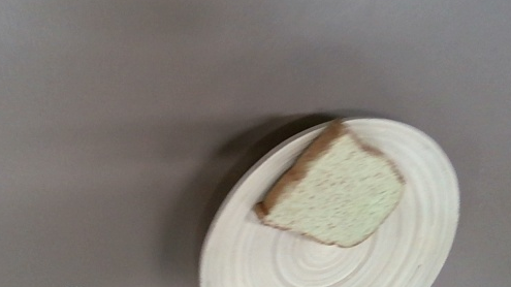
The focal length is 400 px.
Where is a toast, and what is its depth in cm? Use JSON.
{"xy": [334, 192], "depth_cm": 38.3}
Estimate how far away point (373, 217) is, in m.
0.42
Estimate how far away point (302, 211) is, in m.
0.38
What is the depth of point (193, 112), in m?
0.36
